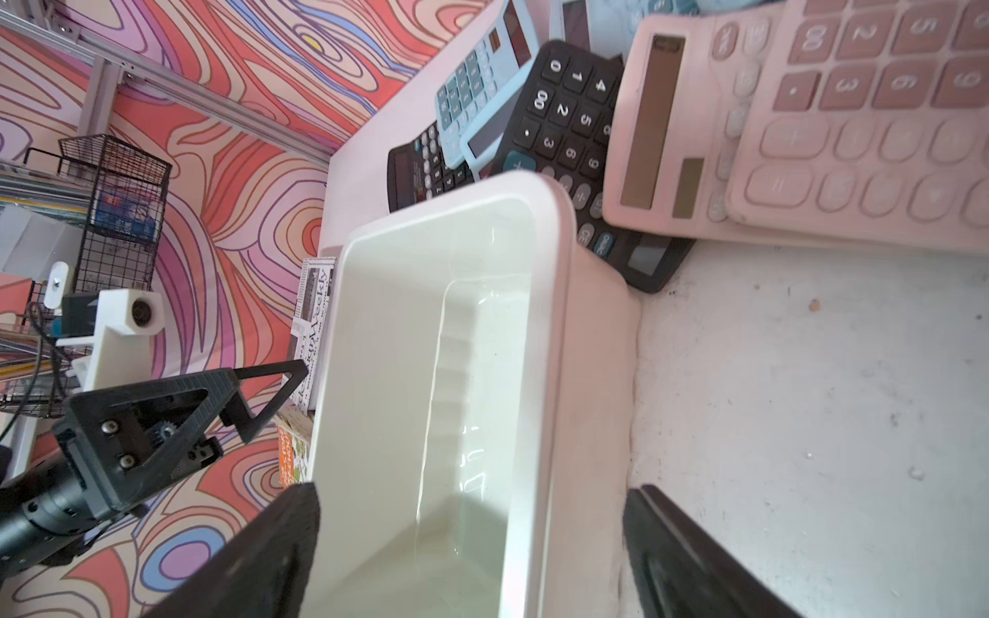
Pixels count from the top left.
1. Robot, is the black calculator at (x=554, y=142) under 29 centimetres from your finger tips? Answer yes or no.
yes
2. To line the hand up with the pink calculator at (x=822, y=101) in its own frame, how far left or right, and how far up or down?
16.0 centimetres to the right, 9.6 centimetres up
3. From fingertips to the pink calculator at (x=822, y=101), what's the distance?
about 22.4 centimetres
